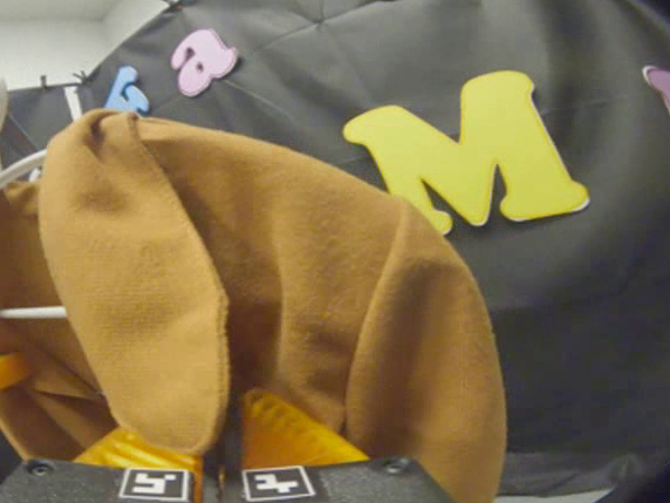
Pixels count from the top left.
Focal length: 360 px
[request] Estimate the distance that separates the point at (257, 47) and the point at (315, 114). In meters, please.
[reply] Approximately 0.201 m
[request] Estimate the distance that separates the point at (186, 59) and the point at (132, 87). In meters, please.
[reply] Approximately 0.179 m
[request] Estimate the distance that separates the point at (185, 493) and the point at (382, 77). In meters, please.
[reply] Approximately 0.583 m
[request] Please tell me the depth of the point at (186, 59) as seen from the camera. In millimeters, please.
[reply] Approximately 631 mm
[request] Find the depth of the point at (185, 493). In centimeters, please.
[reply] Approximately 5.5 cm
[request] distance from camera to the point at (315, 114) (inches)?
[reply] Approximately 22.8 in
